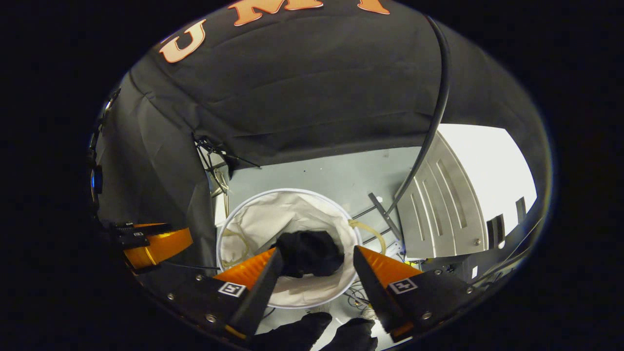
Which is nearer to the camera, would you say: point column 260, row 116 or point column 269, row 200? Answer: Point column 269, row 200.
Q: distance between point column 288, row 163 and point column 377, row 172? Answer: 23.4 in.
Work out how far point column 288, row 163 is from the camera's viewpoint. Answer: 41.9 in.
